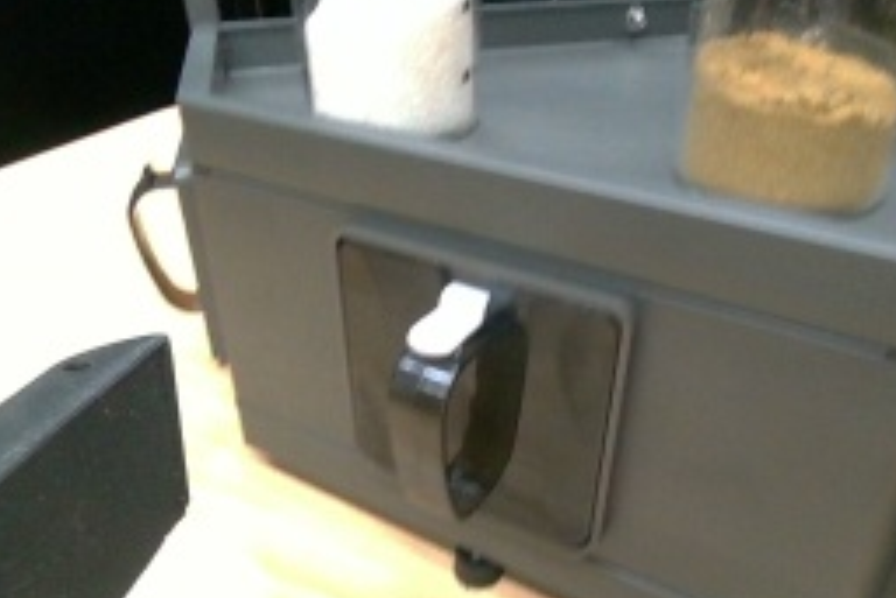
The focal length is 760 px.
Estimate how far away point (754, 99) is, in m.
0.157
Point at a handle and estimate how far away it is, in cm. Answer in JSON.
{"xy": [460, 365], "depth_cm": 14.3}
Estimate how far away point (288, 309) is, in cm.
18.8
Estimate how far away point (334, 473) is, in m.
0.210
